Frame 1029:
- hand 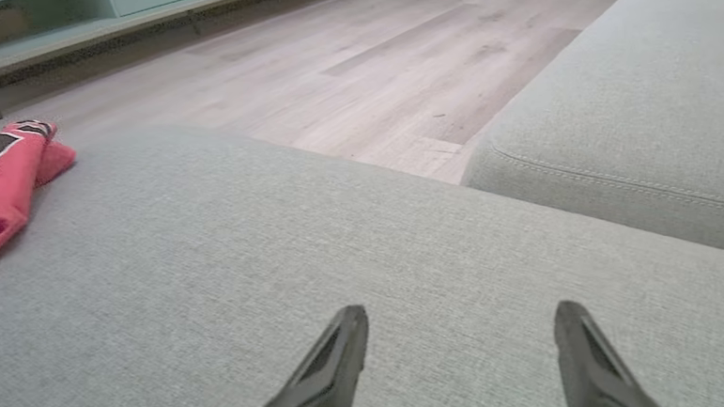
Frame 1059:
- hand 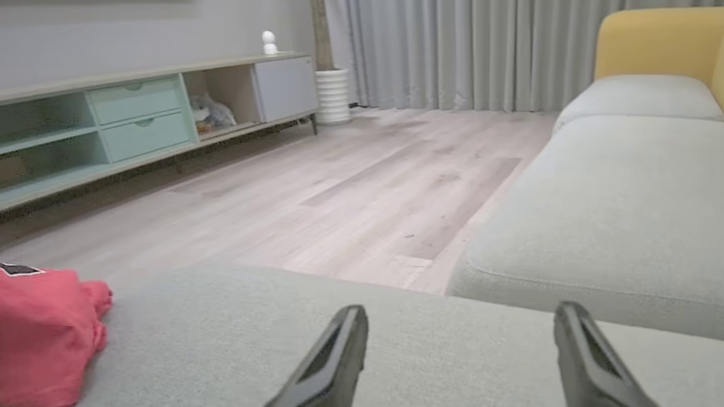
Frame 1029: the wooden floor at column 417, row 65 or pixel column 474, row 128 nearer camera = Pixel column 474, row 128.
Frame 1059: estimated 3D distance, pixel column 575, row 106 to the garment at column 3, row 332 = 183.3 cm.
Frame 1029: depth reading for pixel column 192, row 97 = 175.8 cm.
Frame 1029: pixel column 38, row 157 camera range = 41.2 cm.
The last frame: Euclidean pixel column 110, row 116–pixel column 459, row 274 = 196.6 cm.
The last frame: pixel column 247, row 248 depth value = 162.4 cm.
